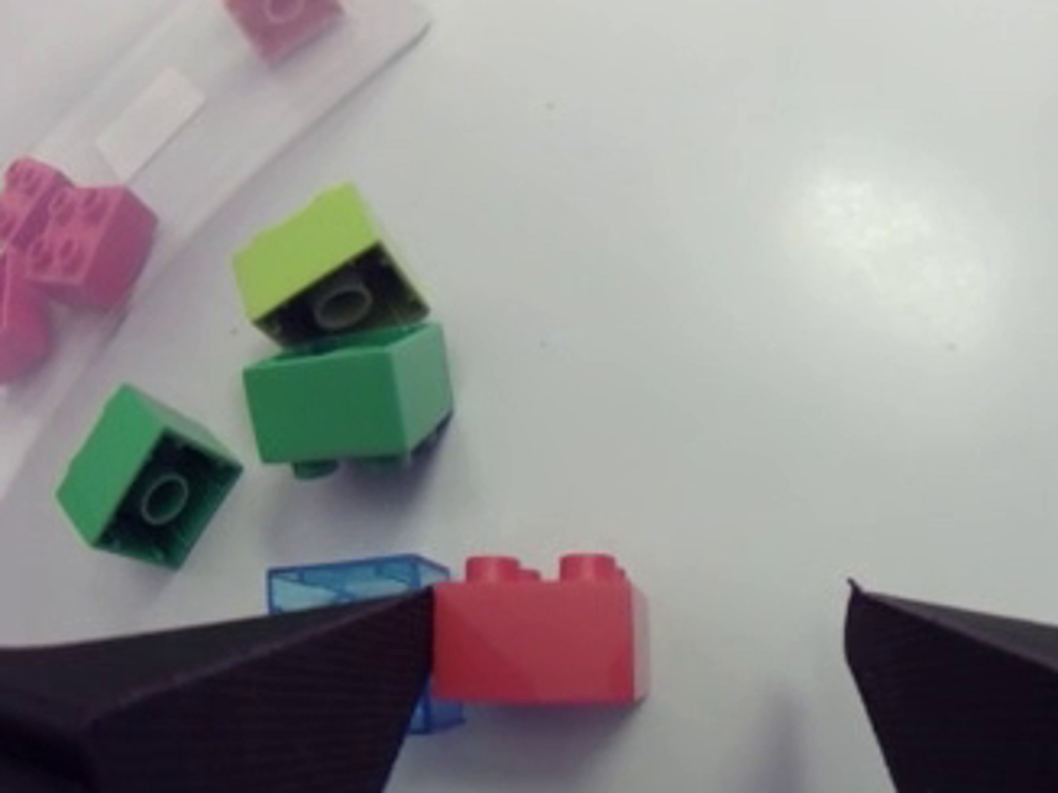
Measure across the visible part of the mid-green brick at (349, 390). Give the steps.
True size ≈ 2.1 cm
Edges: (339, 341), (363, 459)
Apparent size = √((363 − 339)² + (459 − 341)²) = 120 px
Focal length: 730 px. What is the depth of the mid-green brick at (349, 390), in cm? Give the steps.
Distance from the camera = focal length × true size ÷ apparent size = 730 × 2.1 ÷ 120 = 12.8 cm
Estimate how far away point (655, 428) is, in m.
0.149
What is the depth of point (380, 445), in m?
0.123
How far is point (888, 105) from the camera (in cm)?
17.2
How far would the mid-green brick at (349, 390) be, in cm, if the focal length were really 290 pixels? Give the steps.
Distance from the camera = focal length × true size ÷ apparent size = 290 × 2.1 ÷ 120 = 5.1 cm
